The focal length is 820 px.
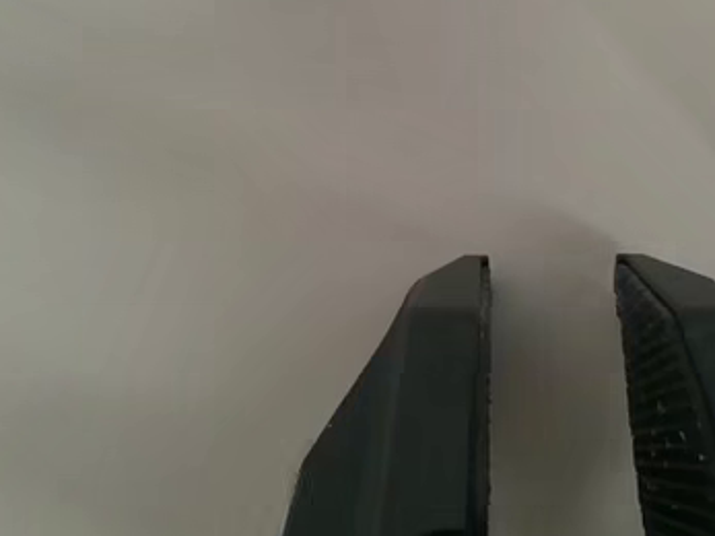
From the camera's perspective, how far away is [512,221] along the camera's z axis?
10.2 cm

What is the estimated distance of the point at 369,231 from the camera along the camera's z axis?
103mm

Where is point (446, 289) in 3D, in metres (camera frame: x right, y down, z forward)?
(0.009, 0.002, 0.082)

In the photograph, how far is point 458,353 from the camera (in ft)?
0.237

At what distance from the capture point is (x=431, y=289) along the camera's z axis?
0.082m

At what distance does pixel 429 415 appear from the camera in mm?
67

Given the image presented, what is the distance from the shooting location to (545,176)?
104 millimetres

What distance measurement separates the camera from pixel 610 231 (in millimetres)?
102

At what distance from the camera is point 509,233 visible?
0.102 m

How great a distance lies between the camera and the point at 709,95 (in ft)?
0.347
